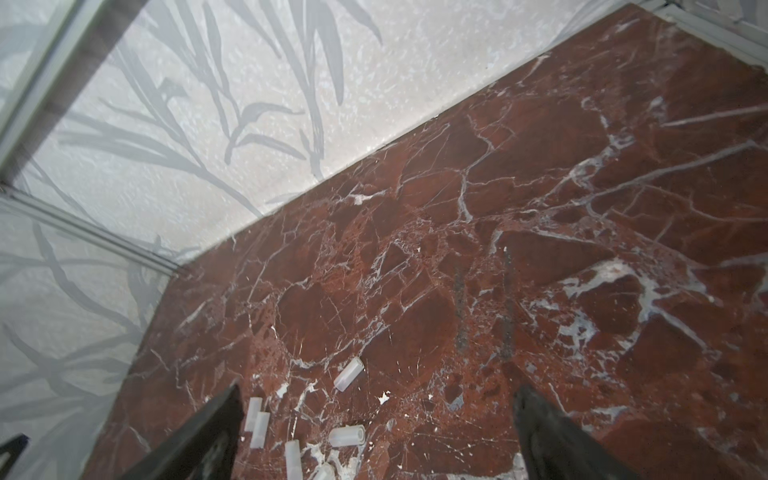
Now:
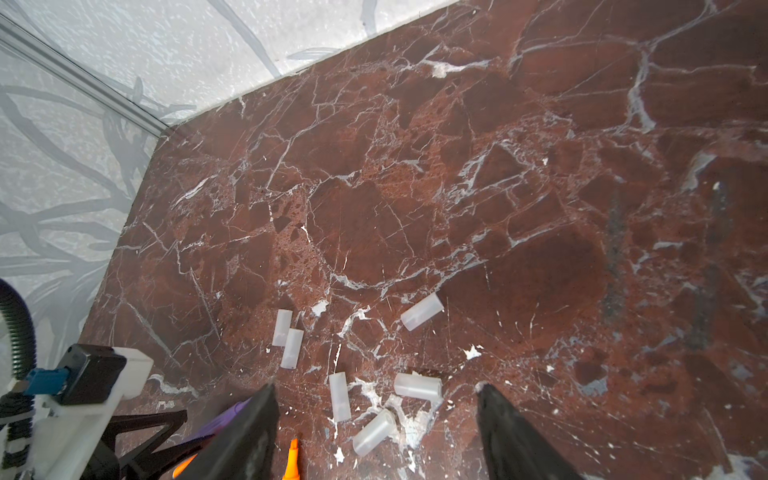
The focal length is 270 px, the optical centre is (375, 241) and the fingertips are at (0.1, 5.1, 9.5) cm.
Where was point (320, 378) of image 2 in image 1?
[281, 451]
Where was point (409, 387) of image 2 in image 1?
[338, 436]
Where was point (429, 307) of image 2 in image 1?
[353, 369]
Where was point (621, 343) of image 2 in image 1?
[468, 365]
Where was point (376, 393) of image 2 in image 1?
[321, 452]
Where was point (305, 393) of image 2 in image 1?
[270, 469]
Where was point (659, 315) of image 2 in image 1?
[486, 339]
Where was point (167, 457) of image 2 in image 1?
out of view
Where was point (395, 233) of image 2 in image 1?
[333, 318]
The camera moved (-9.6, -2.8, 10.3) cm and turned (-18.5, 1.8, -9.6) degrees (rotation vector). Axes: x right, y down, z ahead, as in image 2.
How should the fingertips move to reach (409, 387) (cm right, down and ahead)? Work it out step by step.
In image 1: (338, 436)
Lens distortion: small
With the camera's turn undone = (338, 436) rotated by (18.5, -1.8, 9.6) degrees = (315, 319)
Shift in x = 315 - 409 = -94 px
Pixels from centre = 315 - 375 = -60 px
Depth = (focal length * move right - pixels from centre * move ahead) / shift = (270 * (-9.6) - (-60) * 10.3) / (-94) = (-2592 - (-618)) / (-94) = -1974 / (-94) = 21.0 cm
Right of the camera ≈ 2.6 cm
Down from the camera ≈ 10.5 cm
Offset = (right, down, depth) - fingertips = (2.6, 10.5, 21.0) - (0.1, 5.1, 9.5) = (2.5, 5.4, 11.5) cm
Between the fingers? no
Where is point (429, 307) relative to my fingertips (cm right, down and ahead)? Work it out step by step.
In image 1: (353, 369)
Lens distortion: small
With the camera's turn undone = (353, 369) rotated by (18.5, -1.8, 9.6) degrees = (334, 269)
Shift in x = 334 - 429 = -95 px
Pixels from centre = 334 - 375 = -41 px
Depth = (focal length * move right - pixels from centre * move ahead) / shift = (270 * (-9.6) - (-41) * 10.3) / (-95) = (-2592 - (-422.3)) / (-95) = -2169.7 / (-95) = 22.8 cm
Right of the camera ≈ 4.5 cm
Down from the camera ≈ 5.2 cm
Offset = (right, down, depth) - fingertips = (4.5, 5.2, 22.8) - (0.1, 5.1, 9.5) = (4.4, 0.1, 13.3) cm
Between the fingers? no
